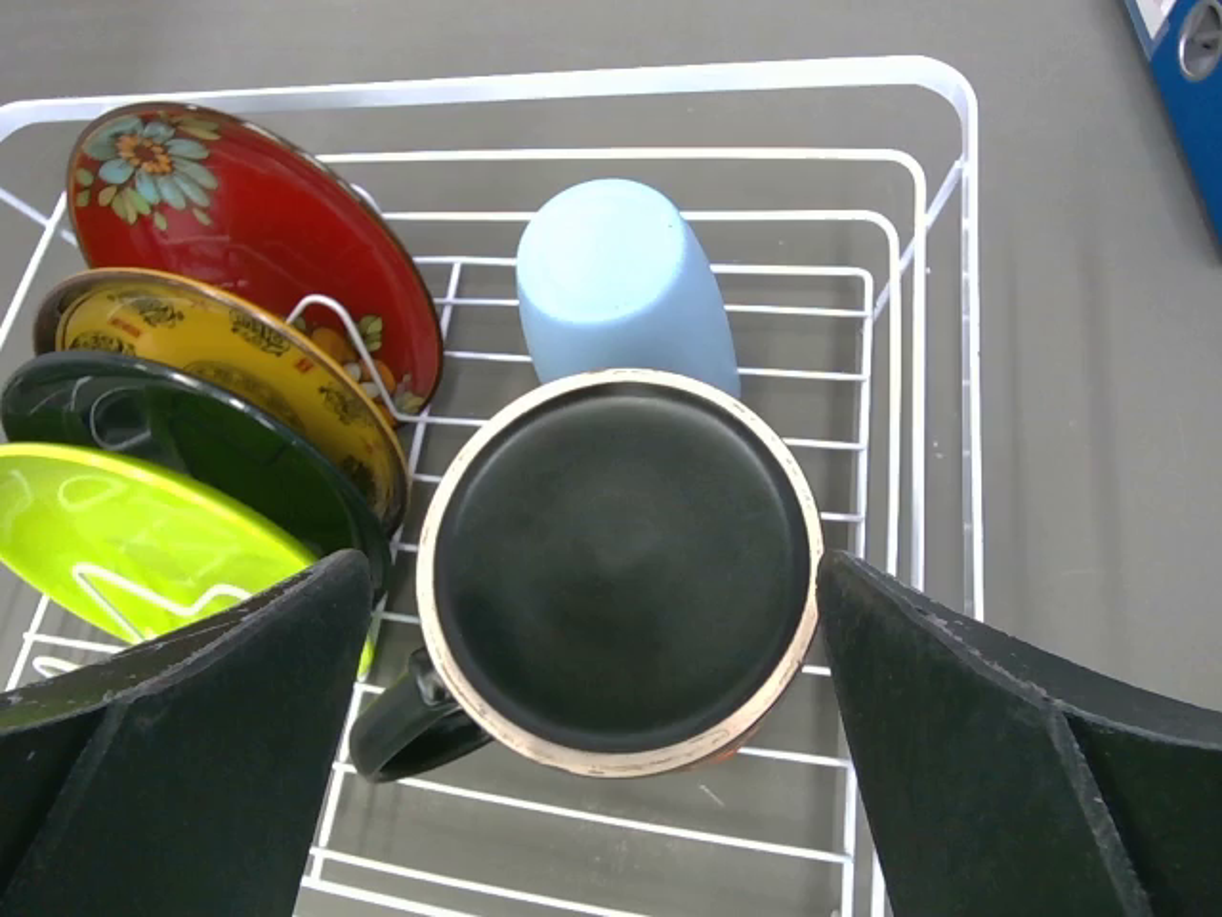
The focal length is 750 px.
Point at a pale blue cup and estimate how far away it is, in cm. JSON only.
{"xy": [621, 277], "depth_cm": 21.8}
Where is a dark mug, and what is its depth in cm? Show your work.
Location: (621, 566)
Opposite edges: (582, 376), (589, 775)
Apparent size = sqrt((589 - 582)**2 + (775 - 376)**2) = 399 px
Physical size ~ 9.8 cm
Depth = focal length * physical size / apparent size = 750 * 9.8 / 399 = 18.4 cm
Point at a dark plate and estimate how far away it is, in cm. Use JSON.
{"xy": [191, 451], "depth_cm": 26.5}
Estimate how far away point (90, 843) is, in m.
0.068
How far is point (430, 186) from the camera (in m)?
0.407
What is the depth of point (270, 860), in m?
0.104
